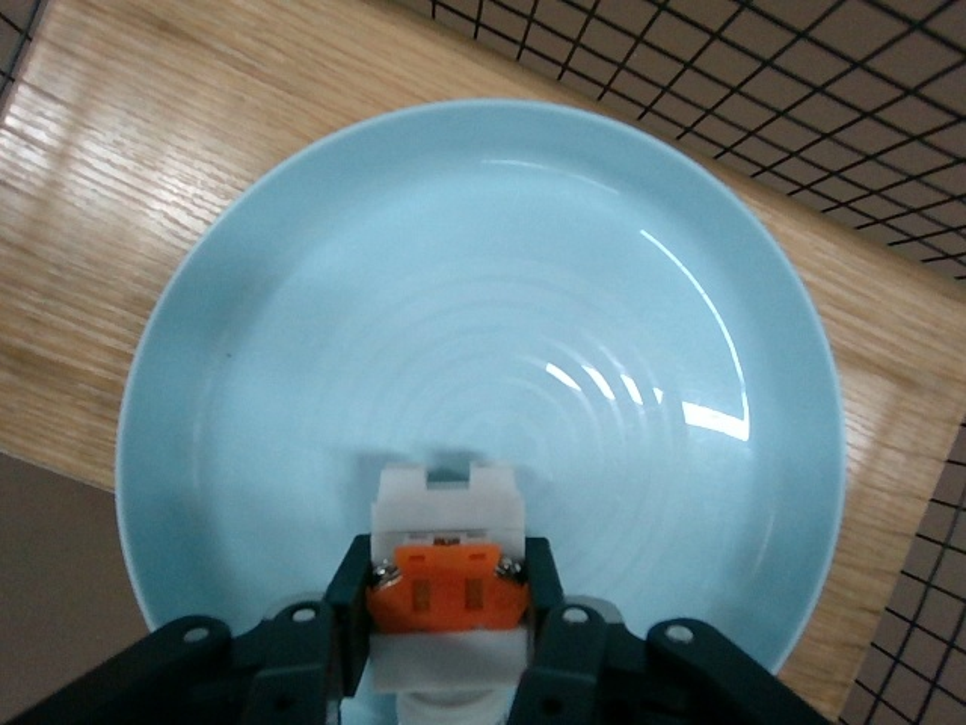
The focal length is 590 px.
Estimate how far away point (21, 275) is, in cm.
15.0
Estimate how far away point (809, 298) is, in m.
0.157
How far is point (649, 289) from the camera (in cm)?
16.3
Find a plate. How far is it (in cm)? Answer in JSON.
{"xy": [498, 348], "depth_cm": 16.1}
